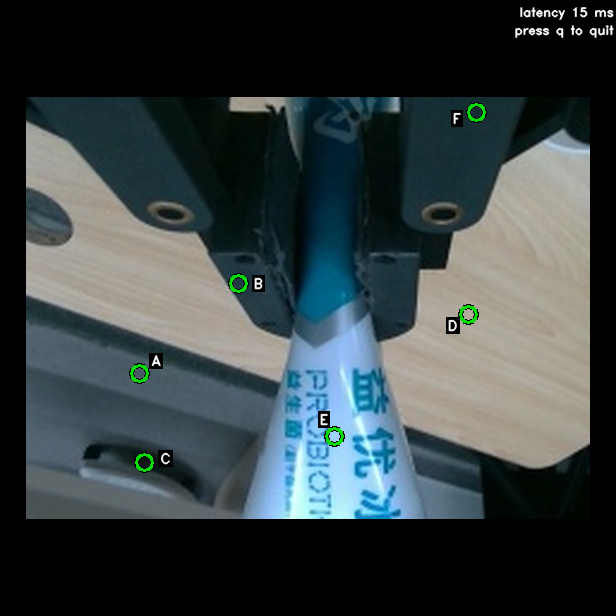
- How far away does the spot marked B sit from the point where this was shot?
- 85 mm
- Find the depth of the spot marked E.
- 86 mm
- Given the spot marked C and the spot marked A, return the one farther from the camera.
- the spot marked C
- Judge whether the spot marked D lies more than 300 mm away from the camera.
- yes
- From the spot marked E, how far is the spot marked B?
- 29 mm
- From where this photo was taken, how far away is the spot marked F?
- 51 mm
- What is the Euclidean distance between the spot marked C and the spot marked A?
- 507 mm
